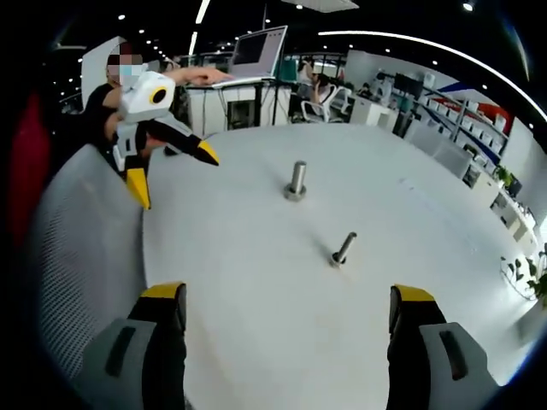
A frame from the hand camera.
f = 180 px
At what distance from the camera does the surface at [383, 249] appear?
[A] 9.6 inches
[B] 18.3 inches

A

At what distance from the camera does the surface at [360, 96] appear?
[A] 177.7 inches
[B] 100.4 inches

B

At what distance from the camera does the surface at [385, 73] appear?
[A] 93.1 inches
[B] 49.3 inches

A

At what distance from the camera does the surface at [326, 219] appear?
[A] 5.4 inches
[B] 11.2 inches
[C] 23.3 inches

B

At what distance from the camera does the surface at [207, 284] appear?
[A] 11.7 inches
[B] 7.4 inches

B

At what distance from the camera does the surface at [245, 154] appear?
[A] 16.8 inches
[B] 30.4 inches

A

